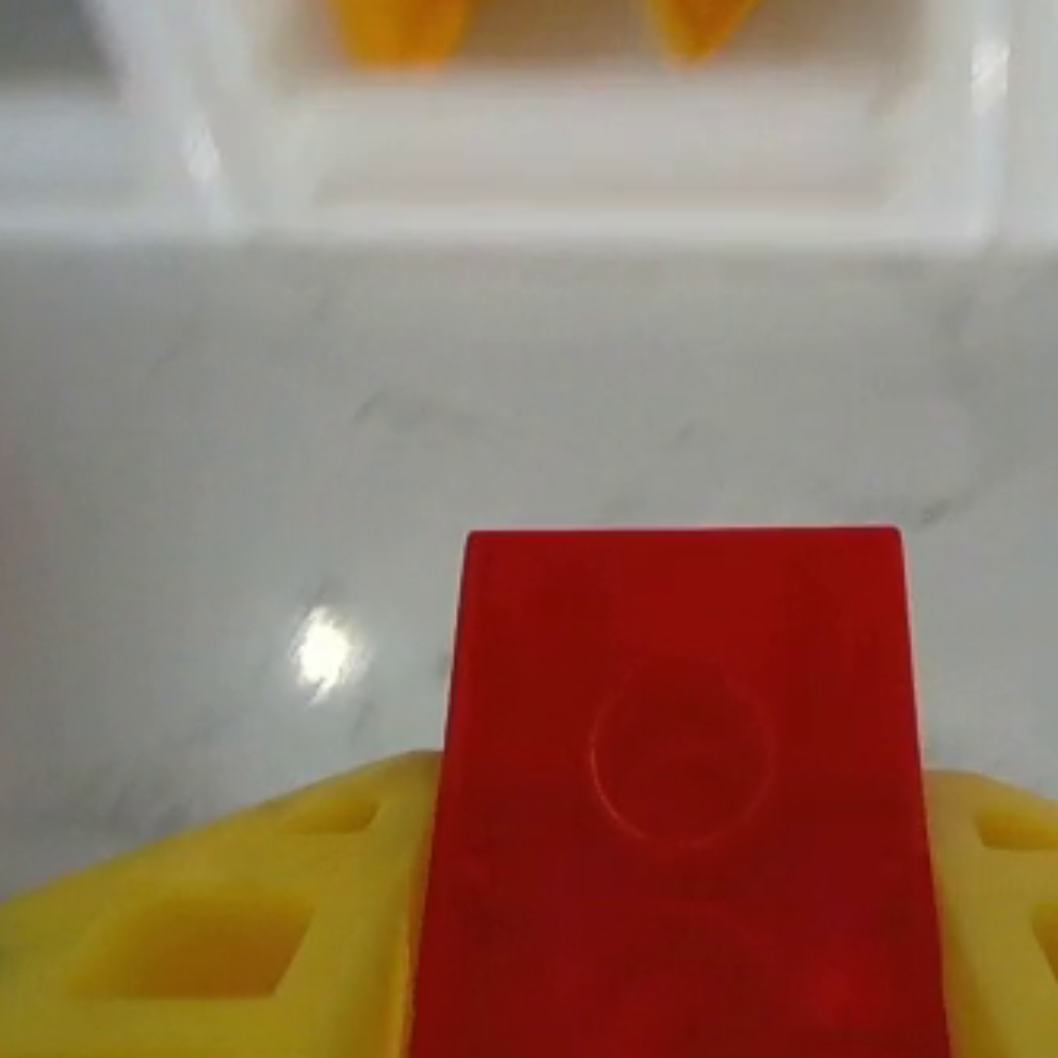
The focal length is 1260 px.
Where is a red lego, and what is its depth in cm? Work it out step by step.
Position in the image: (685, 906)
Edges: (436, 818), (922, 818)
Size in the image = 922 - 436 = 486 px
Actual size ≈ 3.0 cm
Distance from the camera = focal length * actual size / size in the image = 1260 * 3.0 / 486 = 7.8 cm
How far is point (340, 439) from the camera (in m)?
0.229
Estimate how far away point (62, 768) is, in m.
0.228
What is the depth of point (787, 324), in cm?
21.6
